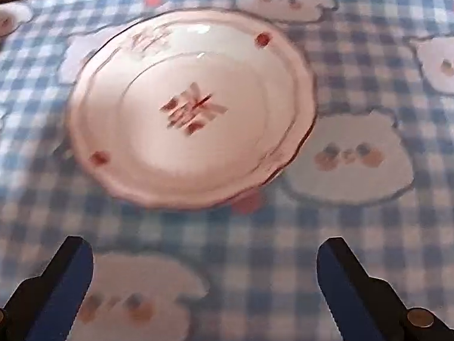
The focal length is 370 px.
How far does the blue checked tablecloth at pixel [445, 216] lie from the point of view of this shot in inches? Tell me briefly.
Around 8.5 in.
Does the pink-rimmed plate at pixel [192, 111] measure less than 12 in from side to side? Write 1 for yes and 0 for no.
1
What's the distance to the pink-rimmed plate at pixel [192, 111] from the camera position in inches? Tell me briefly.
That's 10.8 in.
